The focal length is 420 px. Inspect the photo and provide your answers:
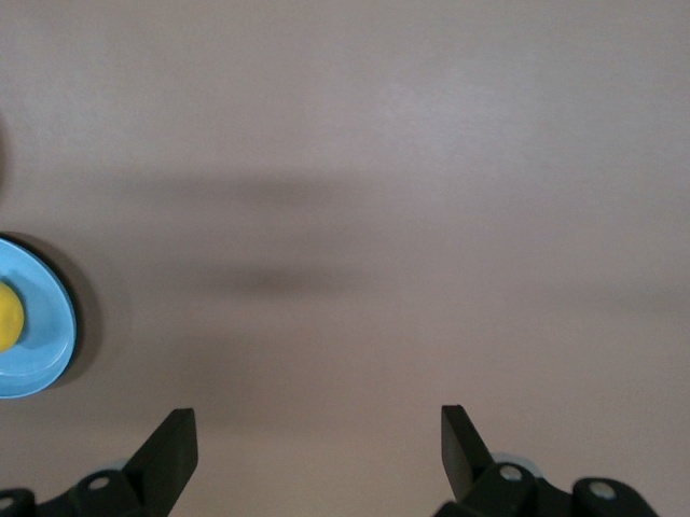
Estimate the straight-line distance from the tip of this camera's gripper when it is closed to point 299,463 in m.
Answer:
0.406

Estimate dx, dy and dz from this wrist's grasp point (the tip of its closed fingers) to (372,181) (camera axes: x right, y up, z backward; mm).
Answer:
(36, 140, -264)

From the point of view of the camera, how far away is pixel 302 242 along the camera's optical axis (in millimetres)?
447

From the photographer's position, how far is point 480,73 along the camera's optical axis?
1.303 ft

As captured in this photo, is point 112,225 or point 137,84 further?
point 112,225

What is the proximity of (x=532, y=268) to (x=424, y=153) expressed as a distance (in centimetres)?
16.8

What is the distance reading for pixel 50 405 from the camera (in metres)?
0.515

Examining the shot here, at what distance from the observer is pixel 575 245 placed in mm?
433

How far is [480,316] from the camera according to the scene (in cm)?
45.8

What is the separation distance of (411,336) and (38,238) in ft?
1.415

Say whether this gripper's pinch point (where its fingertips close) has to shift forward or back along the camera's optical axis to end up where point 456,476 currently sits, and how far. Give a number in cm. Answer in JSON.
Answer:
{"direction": "back", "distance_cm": 3.4}

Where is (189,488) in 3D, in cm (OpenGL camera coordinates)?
(-20.5, -29.6, -53.5)

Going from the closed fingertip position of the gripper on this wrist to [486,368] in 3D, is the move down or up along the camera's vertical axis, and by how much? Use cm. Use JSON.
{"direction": "down", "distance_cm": 6.4}

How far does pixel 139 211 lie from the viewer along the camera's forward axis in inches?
17.64

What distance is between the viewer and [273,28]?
0.397 metres

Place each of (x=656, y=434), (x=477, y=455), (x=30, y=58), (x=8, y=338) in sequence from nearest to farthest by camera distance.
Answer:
(x=477, y=455) → (x=30, y=58) → (x=8, y=338) → (x=656, y=434)

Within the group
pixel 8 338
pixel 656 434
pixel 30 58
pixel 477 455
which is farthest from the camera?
pixel 656 434

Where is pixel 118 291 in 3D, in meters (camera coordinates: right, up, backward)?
(-0.262, -0.036, -0.473)

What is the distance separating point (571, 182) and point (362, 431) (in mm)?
363

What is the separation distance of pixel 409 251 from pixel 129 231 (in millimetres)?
305

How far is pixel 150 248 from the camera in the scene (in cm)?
45.8

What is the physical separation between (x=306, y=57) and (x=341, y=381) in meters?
0.350

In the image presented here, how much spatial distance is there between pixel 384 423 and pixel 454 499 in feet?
0.454

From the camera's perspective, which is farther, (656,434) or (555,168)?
(656,434)

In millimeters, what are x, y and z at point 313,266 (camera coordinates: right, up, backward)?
(-37, -7, -453)

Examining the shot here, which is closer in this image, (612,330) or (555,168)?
(555,168)

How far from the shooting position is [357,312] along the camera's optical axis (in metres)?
0.464
